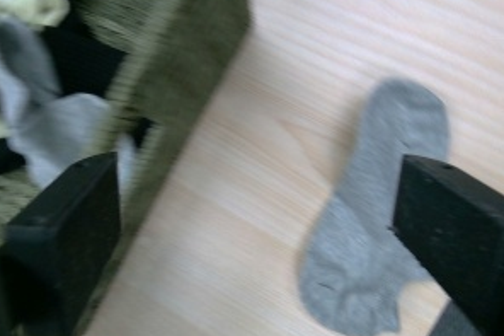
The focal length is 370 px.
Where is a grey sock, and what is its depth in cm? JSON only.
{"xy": [358, 266], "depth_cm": 23.6}
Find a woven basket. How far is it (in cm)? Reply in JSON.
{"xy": [162, 9], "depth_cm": 13.3}
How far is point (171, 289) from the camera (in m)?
0.257
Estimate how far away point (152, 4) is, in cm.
25.5
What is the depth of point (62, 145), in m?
0.217
